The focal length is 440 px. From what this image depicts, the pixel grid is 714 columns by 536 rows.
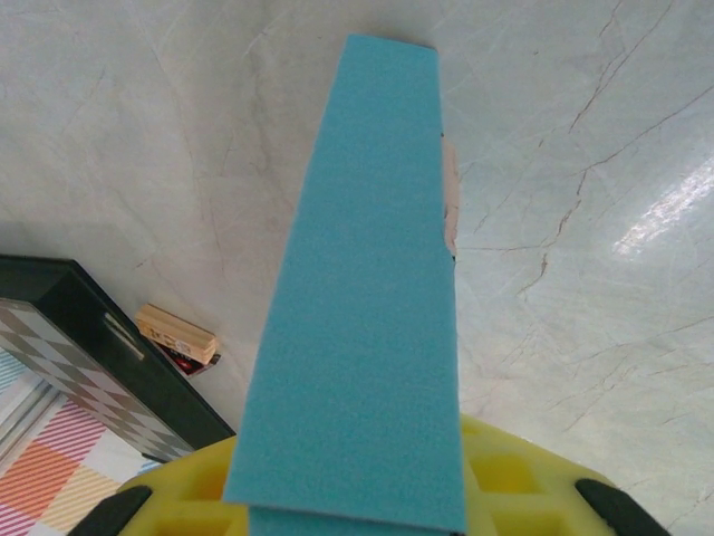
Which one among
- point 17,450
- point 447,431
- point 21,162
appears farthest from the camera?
point 17,450

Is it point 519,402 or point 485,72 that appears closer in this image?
point 485,72

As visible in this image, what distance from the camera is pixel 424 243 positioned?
0.265 ft

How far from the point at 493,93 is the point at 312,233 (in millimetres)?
90

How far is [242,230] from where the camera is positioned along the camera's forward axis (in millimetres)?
231

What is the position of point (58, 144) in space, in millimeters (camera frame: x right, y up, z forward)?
(-159, 68, 235)

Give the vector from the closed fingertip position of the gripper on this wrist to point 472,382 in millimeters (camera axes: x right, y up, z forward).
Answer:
(69, -31, 164)

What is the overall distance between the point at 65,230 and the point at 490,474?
0.327 metres

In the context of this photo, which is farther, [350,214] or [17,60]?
[17,60]

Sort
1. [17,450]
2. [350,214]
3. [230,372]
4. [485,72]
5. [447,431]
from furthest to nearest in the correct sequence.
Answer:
[17,450]
[230,372]
[485,72]
[350,214]
[447,431]

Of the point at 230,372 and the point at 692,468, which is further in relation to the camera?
the point at 230,372

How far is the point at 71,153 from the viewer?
23.7cm

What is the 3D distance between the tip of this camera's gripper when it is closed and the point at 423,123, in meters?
0.072

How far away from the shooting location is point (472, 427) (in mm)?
80

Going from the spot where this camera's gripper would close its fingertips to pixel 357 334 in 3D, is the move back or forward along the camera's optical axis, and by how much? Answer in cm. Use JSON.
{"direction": "back", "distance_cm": 2.5}

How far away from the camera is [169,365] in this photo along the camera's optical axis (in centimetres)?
41.7

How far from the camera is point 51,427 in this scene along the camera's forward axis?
0.728 meters

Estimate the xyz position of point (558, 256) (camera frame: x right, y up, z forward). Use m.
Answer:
(0.081, 0.005, 0.171)

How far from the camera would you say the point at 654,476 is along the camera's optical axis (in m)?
0.259

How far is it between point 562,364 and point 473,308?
55 millimetres

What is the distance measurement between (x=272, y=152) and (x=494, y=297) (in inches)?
4.63

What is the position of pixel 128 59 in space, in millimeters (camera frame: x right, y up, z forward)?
(-91, 85, 177)

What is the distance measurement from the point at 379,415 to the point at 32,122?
26.0cm

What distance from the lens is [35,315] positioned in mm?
330

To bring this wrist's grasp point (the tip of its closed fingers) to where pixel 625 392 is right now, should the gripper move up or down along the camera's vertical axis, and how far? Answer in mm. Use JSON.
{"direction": "down", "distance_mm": 26}

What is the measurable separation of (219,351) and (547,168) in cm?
29.1

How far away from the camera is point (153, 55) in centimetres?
17.1
